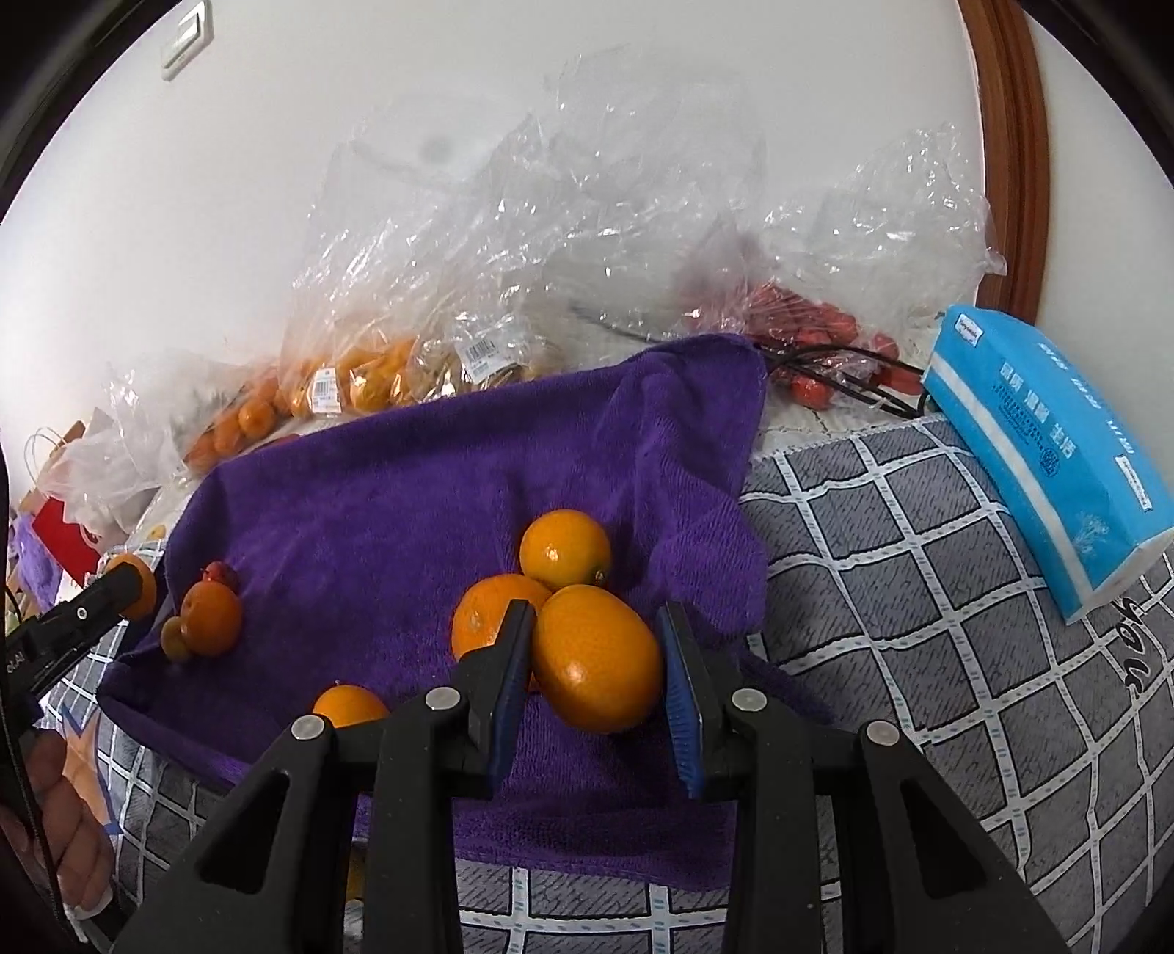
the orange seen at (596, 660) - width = 2.9 cm
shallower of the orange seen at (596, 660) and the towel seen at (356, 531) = the orange
